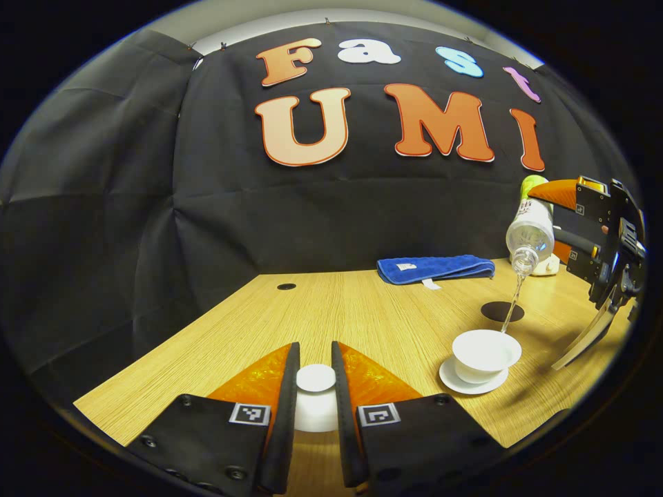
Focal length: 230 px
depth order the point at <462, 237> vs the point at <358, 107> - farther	point at <462, 237>
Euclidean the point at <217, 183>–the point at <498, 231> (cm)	100.8
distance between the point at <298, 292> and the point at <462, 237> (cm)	59.0
